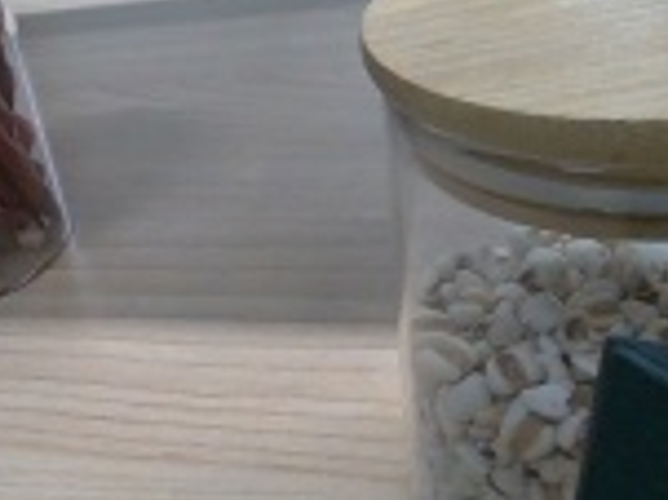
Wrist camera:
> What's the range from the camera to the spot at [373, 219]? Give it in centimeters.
Roughly 26.3 cm
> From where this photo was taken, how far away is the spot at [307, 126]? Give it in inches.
Roughly 12.3 in
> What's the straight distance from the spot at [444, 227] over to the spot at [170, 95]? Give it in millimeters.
Roughly 237 mm
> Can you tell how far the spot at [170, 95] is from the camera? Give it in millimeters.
Roughly 348 mm
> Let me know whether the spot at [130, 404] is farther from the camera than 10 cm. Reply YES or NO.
YES
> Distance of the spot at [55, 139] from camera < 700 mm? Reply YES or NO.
YES
